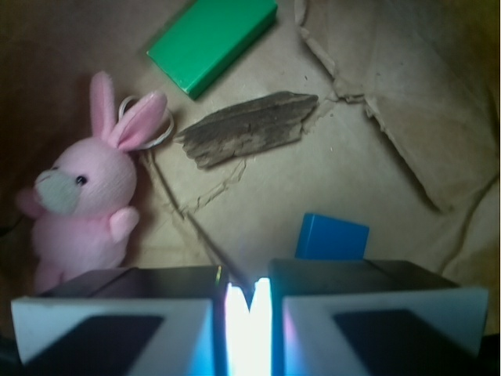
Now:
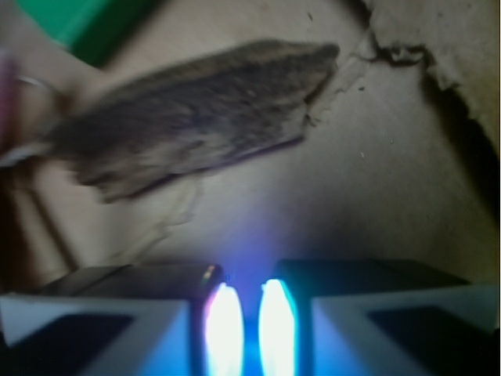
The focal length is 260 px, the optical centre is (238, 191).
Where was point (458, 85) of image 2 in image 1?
[375, 115]
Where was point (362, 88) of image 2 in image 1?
[331, 115]
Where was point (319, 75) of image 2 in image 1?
[308, 110]
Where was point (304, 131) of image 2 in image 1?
[300, 136]
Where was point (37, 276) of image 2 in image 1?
[154, 209]
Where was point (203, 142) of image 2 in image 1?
[251, 140]
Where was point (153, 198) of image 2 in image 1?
[221, 169]
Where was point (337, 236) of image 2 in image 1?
[317, 191]
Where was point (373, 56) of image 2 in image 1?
[336, 99]
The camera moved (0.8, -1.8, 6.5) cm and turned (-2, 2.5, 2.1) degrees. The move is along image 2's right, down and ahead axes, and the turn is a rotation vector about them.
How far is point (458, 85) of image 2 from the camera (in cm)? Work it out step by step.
In image 1: (375, 115)
Lens distortion: too large to triangulate
Depth ≈ 5.3 cm
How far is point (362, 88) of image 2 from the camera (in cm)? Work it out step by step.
In image 1: (331, 115)
Lens distortion: small
Corrected for the turn = (331, 115) rotated by (2, -2.5, -2.1) degrees = (316, 103)
Parallax in x = 316 − 362 = -46 px
Pixels from centre = 316 − 238 = 78 px
Depth = (focal length × move right − pixels from centre × move ahead) / parallax = (260 × 0.8 − 78 × 6.5) / (-46) = (208 − 507) / (-46) = -299 / (-46) = 6.5 cm
